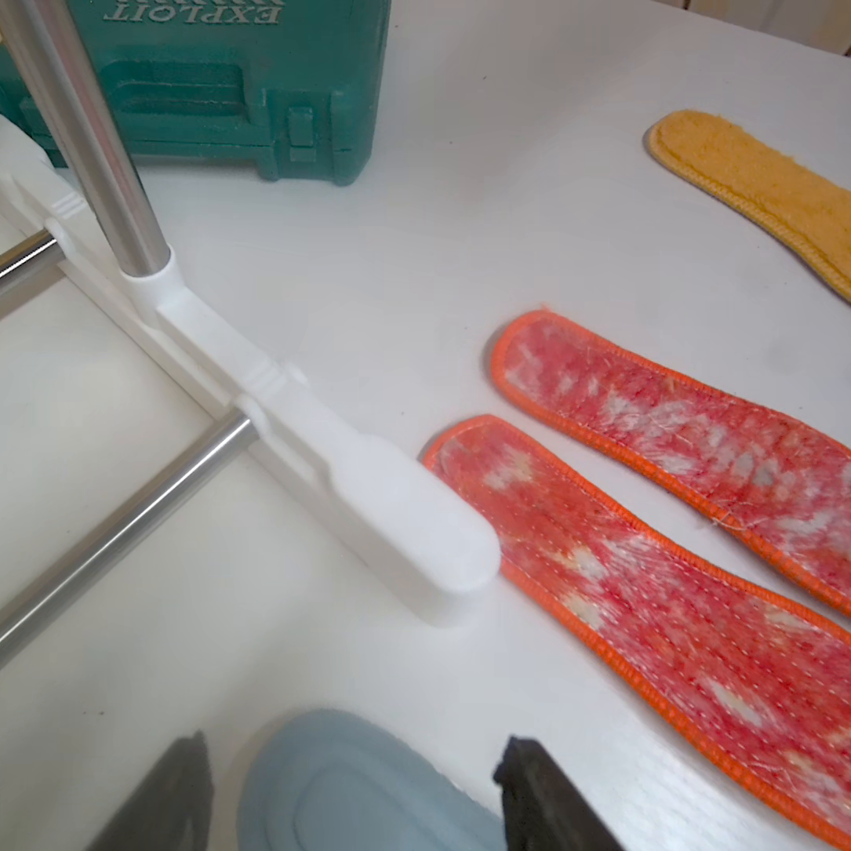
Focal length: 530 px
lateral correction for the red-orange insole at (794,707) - right
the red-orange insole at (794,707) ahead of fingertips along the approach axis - 7.6 centimetres
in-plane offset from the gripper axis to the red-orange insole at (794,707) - right 16.5 centimetres, down 7.7 centimetres
